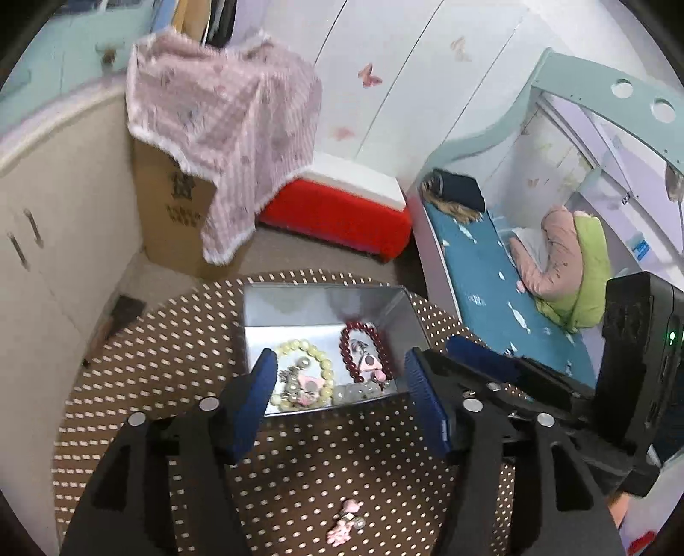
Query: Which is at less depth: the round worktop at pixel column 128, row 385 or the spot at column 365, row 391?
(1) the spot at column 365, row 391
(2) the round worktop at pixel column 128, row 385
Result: 2
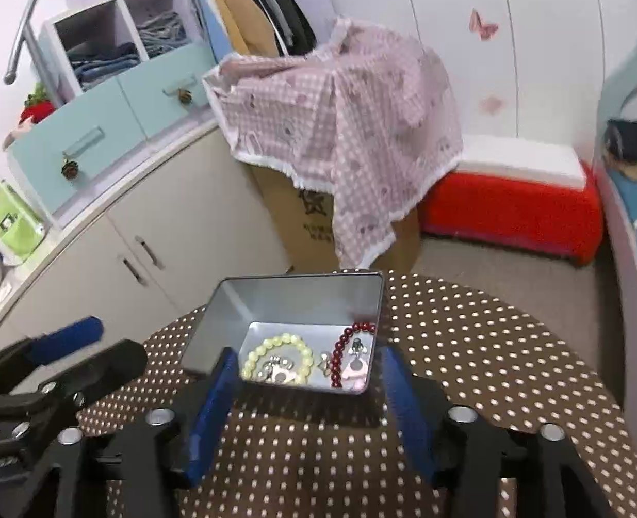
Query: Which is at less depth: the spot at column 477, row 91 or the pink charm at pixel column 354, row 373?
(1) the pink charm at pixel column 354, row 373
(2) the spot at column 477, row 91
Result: 1
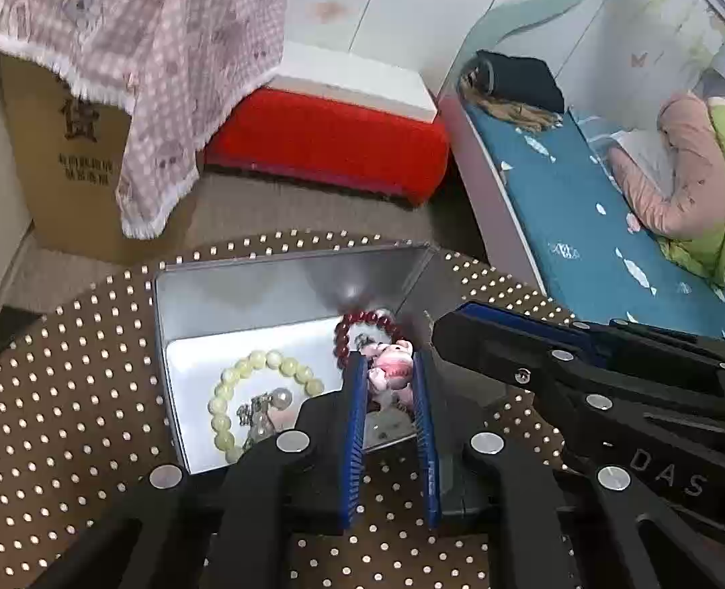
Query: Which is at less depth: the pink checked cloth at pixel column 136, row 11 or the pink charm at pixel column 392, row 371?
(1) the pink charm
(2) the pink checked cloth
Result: 1
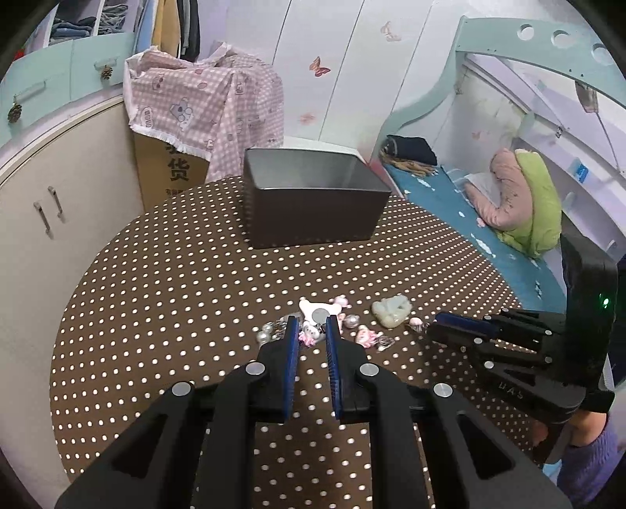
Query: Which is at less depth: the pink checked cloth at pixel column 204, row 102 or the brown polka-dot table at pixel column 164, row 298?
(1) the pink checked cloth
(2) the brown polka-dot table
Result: 2
